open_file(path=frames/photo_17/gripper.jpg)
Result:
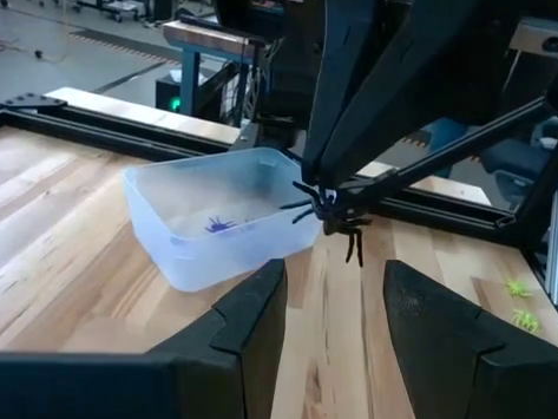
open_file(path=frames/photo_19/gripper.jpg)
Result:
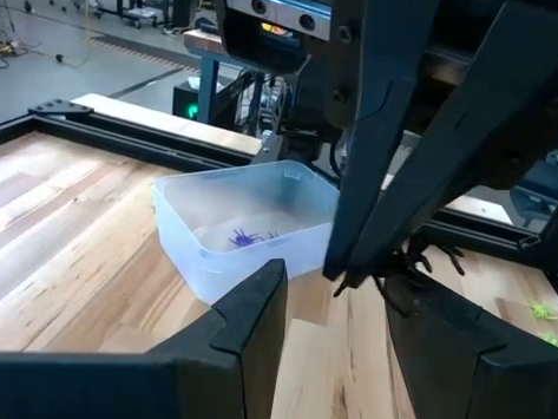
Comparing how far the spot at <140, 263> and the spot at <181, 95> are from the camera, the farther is the spot at <181, 95>.
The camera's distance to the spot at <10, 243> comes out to 0.363 m.
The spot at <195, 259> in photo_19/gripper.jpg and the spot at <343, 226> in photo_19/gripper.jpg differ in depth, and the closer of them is the spot at <343, 226> in photo_19/gripper.jpg.
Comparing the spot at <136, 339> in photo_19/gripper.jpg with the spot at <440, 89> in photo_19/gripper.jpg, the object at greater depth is the spot at <136, 339> in photo_19/gripper.jpg.
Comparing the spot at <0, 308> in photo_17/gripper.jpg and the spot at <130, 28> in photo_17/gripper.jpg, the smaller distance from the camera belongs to the spot at <0, 308> in photo_17/gripper.jpg.
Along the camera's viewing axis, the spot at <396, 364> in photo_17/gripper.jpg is 0.312 m out.
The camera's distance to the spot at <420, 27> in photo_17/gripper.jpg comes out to 0.110 m.
